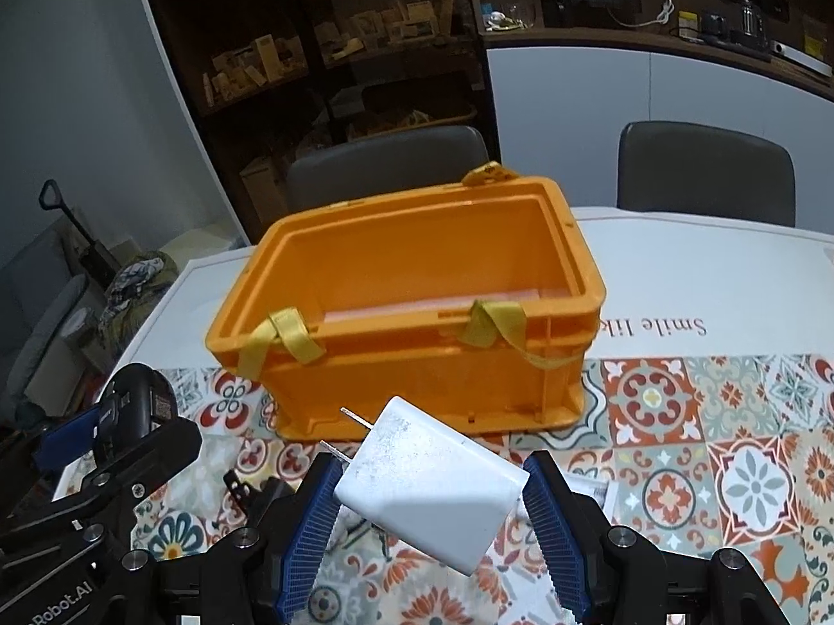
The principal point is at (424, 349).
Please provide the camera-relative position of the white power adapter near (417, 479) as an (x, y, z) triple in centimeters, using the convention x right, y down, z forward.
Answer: (-0.4, 3.2, 10.5)
